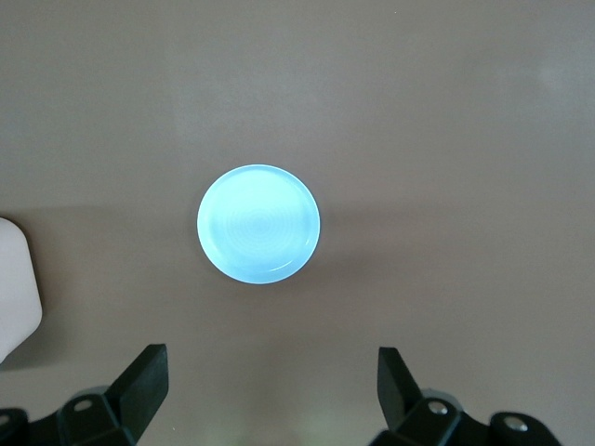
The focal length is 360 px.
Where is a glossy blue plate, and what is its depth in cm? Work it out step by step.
Location: (258, 224)
Edge pixels: (197, 224), (320, 224)
Span in pixels = 320 - 197 = 123 px
Physical span ≈ 18.5 cm
Depth = focal length · physical span / span in pixels = 360 · 18.5 / 123 = 54.1 cm
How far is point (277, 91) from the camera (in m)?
0.522
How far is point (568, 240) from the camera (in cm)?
59.3
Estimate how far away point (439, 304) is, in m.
0.604
